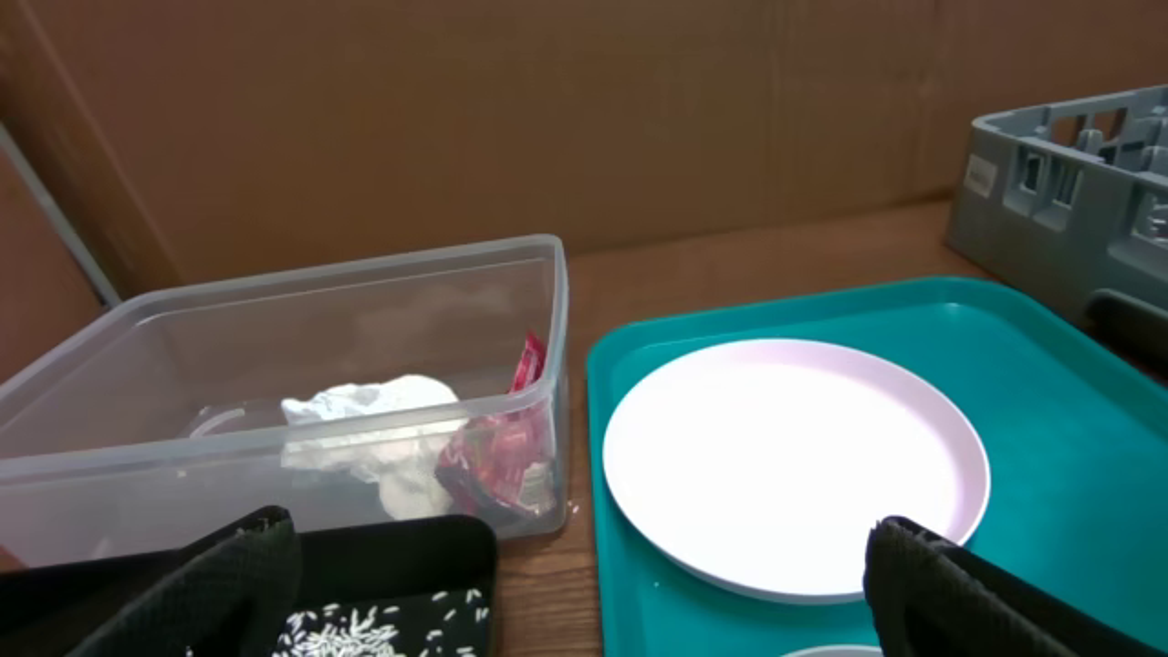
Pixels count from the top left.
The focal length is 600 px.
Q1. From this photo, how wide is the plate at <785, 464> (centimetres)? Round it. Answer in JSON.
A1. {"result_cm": 18}

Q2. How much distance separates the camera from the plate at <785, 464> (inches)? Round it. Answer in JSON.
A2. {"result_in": 12}

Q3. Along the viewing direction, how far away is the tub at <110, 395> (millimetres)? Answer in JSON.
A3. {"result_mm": 382}

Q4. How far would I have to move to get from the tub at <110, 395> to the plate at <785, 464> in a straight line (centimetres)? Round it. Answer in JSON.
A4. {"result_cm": 42}

